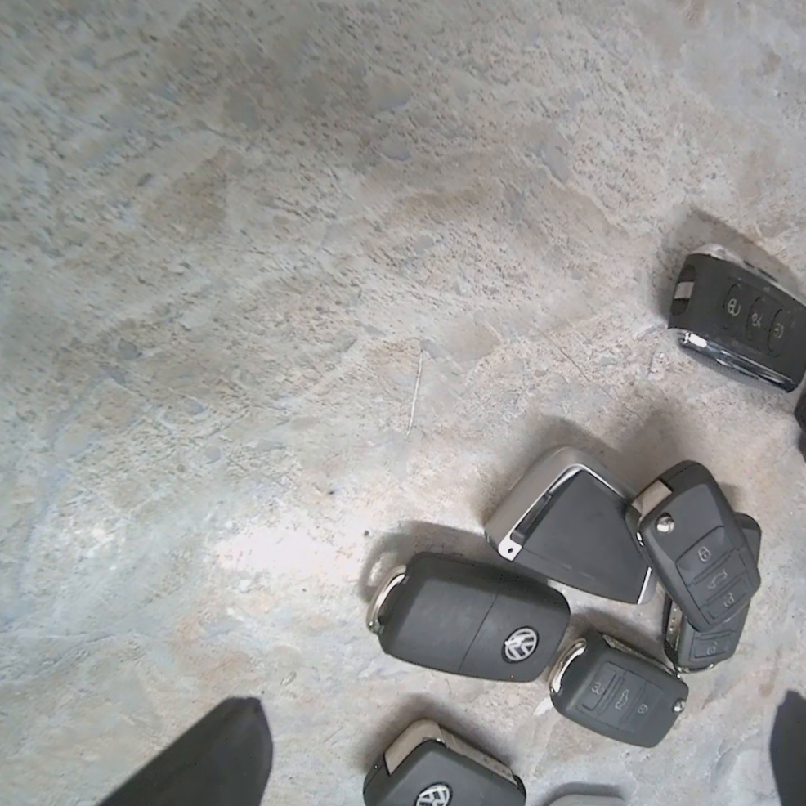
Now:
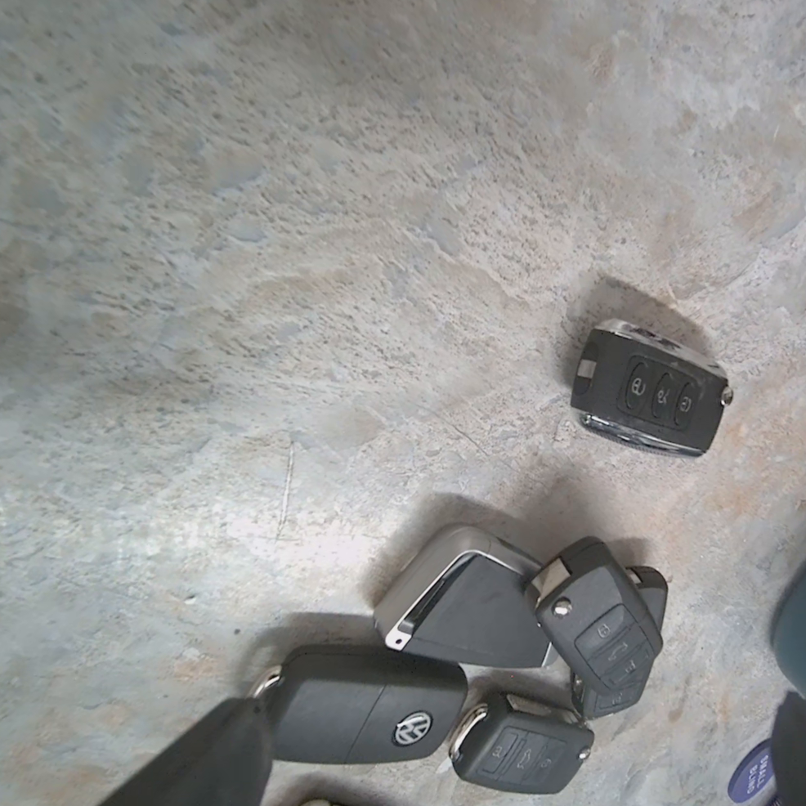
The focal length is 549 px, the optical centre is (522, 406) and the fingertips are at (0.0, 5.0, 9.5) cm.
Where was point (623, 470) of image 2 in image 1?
[713, 409]
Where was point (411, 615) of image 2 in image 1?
[522, 525]
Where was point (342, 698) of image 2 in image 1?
[459, 603]
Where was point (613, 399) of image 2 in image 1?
[711, 316]
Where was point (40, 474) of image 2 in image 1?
[222, 360]
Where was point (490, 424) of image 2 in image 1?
[591, 349]
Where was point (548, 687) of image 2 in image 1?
[642, 637]
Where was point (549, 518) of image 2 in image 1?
[644, 452]
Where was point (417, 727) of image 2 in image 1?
[524, 644]
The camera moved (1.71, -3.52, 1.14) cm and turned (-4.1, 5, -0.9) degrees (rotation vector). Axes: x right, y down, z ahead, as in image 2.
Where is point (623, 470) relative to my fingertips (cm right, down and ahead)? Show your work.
Same point in image 1: (713, 409)
Lens distortion: small
Without the rotation = (713, 409) rotated by (4.1, -5, 0.9) degrees = (661, 373)
Shift in y = 373 - 470 = -97 px
Pixels from centre = 373 - 406 = -33 px
Depth = (focal length × move down - pixels from centre × move ahead) / shift = (549 × (-3.52) - (-33) × 1.14) / (-97) = (-1932.48 - (-37.62)) / (-97) = -1894.86 / (-97) = 19.5 cm
Right of the camera ≈ 3.6 cm
Down from the camera ≈ 2.1 cm
From the fingertips = (right, down, depth) - fingertips = (3.6, 2.1, 19.5) - (0.0, 5.0, 9.5) = (3.6, -2.9, 10.0) cm
Would closing now pinch that exact spot? no
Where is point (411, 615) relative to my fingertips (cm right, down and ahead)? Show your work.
Same point in image 1: (522, 525)
Lens distortion: small
Without the rotation = (522, 525) rotated by (4.1, -5, 0.9) degrees = (473, 484)
Shift in y = 484 - 615 = -131 px
Pixels from centre = 484 - 406 = 78 px
Depth = (focal length × move down - pixels from centre × move ahead) / shift = (549 × (-3.52) - 78 × 1.14) / (-131) = (-1932.48 - 88.92) / (-131) = -2021.4 / (-131) = 15.4 cm
Right of the camera ≈ -3.1 cm
Down from the camera ≈ 5.5 cm
From the fingertips = (right, down, depth) - fingertips = (-3.1, 5.5, 15.4) - (0.0, 5.0, 9.5) = (-3.1, 0.5, 5.9) cm
Would closing now pinch that exact spot? no
